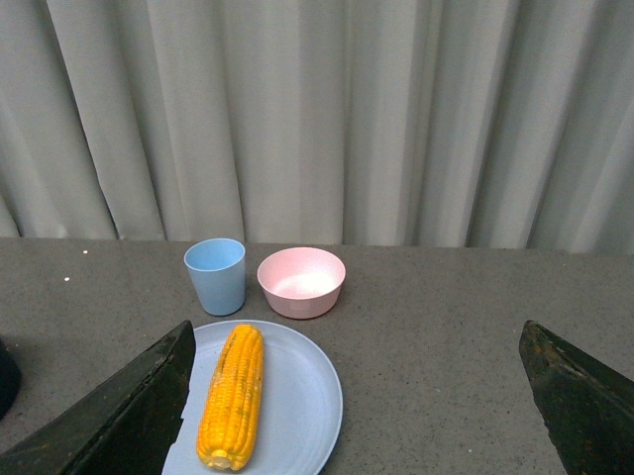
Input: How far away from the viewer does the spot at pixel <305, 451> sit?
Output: 13.9 inches
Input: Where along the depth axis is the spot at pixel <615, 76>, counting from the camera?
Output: 21.3 inches
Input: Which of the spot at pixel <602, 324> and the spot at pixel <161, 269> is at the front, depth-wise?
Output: The spot at pixel <602, 324>
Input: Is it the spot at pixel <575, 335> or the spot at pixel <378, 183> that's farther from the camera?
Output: The spot at pixel <378, 183>
